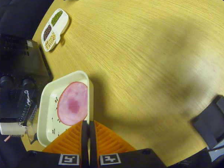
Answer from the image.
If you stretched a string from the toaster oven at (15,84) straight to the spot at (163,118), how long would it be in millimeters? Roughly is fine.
347 millimeters
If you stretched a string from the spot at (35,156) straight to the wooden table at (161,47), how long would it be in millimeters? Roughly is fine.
216 millimeters
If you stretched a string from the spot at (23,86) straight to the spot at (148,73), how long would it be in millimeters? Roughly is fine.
306 millimeters
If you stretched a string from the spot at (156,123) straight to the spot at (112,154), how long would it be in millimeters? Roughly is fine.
122 millimeters
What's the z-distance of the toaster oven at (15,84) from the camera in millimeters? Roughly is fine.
248 millimeters
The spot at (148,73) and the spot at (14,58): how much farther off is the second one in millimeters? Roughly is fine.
64 millimeters
